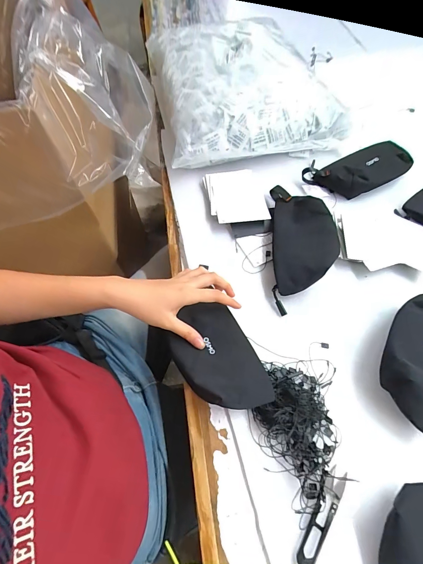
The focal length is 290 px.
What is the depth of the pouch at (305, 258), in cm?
46.3
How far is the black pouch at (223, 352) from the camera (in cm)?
38.1
